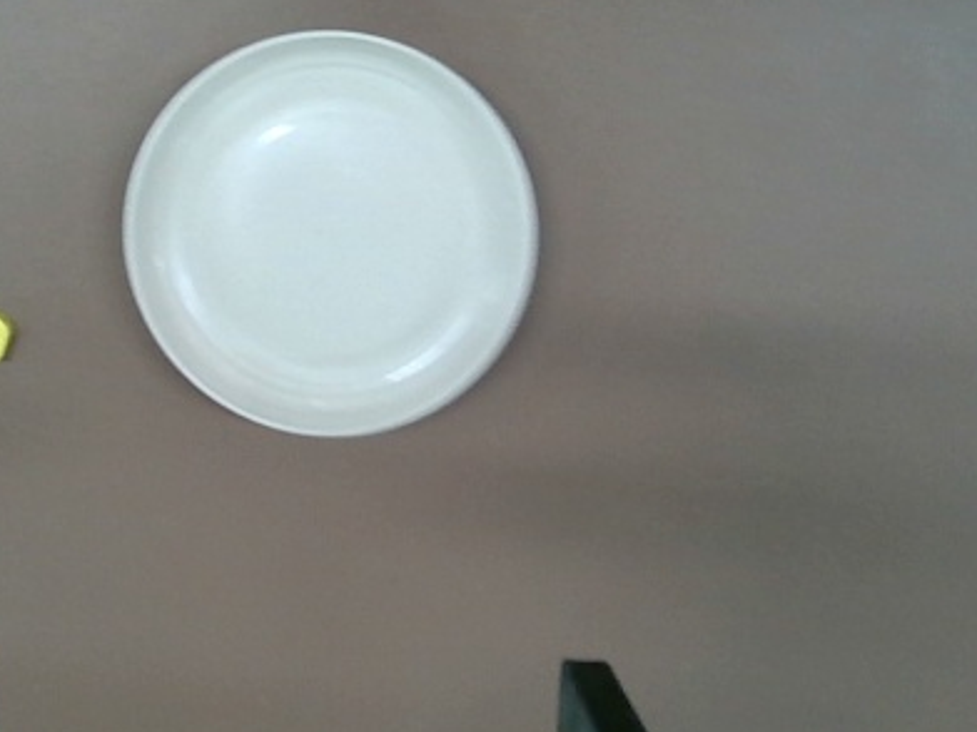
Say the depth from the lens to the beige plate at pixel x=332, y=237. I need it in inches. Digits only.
19.3

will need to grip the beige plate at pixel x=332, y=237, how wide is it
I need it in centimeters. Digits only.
20.0

